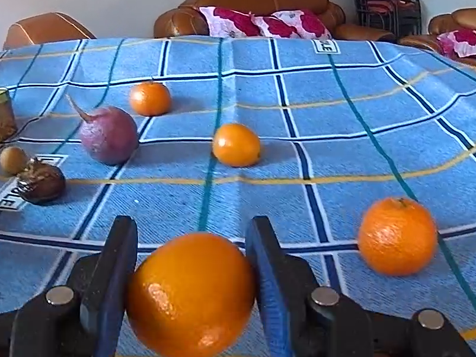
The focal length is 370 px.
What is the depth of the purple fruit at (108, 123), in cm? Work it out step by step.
Physical size ~ 4.7 cm
Edges: (79, 133), (131, 117)
Apparent size = sqrt((131 - 79)**2 + (133 - 117)**2) = 54 px
Distance = focal length * physical size / apparent size = 370 * 4.7 / 54 = 32.2 cm
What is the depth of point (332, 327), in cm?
6.2
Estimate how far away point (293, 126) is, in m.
0.367
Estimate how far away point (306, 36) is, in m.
2.828
